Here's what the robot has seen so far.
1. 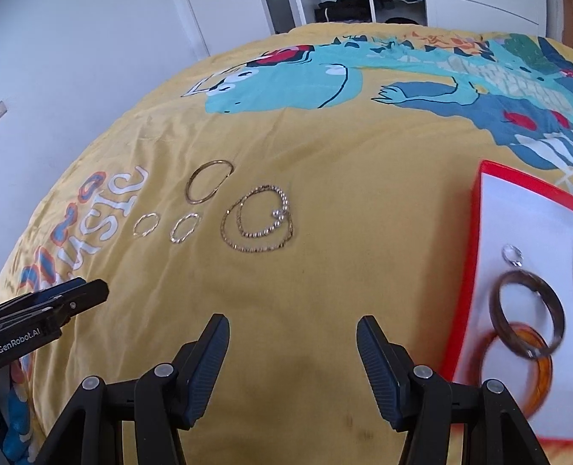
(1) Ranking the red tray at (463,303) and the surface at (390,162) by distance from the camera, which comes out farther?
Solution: The surface at (390,162)
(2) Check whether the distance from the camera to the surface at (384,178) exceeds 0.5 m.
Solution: Nope
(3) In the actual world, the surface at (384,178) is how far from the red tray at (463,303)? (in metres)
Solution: Around 0.142 m
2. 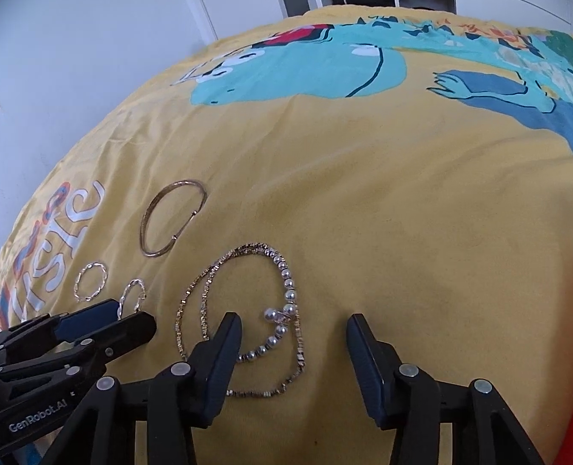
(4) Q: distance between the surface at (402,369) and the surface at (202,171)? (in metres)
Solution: Around 0.195 m
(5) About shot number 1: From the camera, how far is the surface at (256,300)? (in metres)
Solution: Around 0.193 m
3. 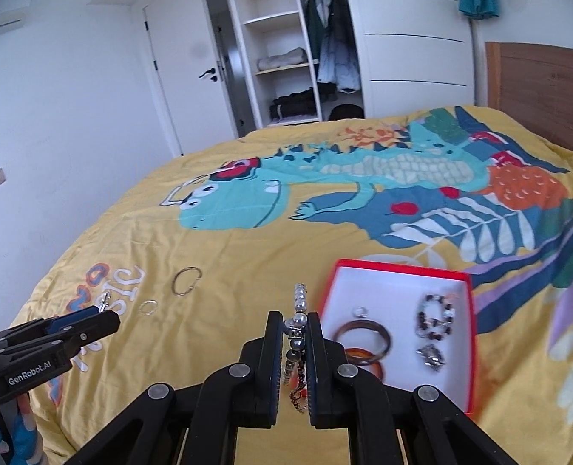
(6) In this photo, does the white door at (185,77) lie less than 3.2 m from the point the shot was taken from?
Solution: Yep
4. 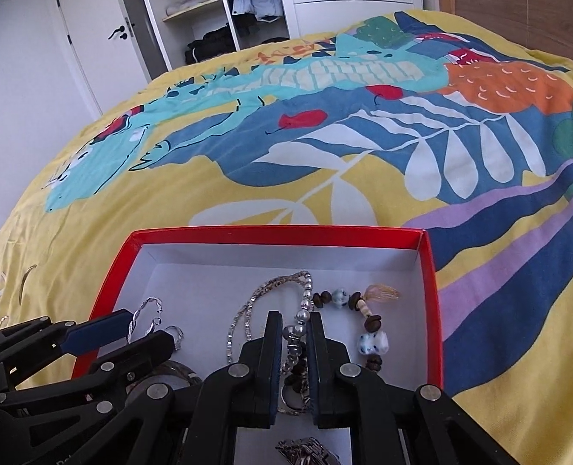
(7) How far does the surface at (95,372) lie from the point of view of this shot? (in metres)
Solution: Around 0.080 m
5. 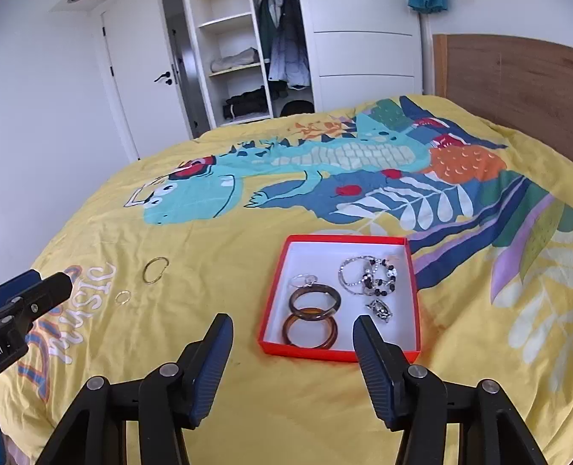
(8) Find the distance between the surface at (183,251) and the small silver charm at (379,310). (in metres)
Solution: Around 0.404 m
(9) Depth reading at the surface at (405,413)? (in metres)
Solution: Around 0.057 m
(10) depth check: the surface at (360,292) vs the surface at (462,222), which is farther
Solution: The surface at (462,222)
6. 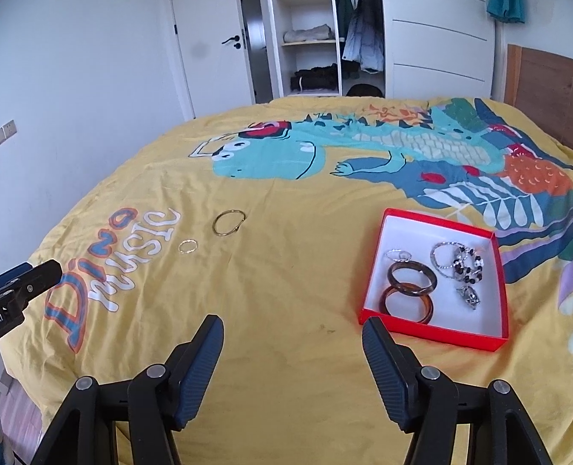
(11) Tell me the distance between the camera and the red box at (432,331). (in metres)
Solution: Around 0.257 m
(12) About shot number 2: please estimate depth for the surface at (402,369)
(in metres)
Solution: Around 0.069 m
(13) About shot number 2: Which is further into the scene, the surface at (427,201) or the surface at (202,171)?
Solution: The surface at (202,171)
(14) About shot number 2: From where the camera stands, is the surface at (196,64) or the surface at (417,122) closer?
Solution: The surface at (417,122)
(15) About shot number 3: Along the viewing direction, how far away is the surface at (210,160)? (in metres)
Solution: Around 1.091 m
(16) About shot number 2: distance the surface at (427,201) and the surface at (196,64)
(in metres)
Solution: Around 0.681 m
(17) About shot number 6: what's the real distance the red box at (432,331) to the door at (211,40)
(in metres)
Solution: Around 2.276 m
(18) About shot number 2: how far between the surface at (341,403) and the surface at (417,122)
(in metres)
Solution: Around 0.192 m
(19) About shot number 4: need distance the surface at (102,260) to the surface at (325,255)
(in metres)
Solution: Around 0.222 m
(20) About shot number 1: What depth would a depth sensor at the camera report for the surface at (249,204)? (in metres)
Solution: Around 0.259 m
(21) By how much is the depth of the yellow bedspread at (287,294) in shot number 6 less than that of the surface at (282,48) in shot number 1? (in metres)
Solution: 0.316 m
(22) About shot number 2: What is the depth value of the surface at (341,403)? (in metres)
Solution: Around 0.087 m
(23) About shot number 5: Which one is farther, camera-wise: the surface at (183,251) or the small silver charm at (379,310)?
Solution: The surface at (183,251)
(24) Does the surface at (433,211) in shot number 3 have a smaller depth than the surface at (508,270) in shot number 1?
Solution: Nope
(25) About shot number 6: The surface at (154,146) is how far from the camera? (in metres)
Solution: Around 1.043 m
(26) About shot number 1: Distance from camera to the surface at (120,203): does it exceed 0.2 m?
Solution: Yep
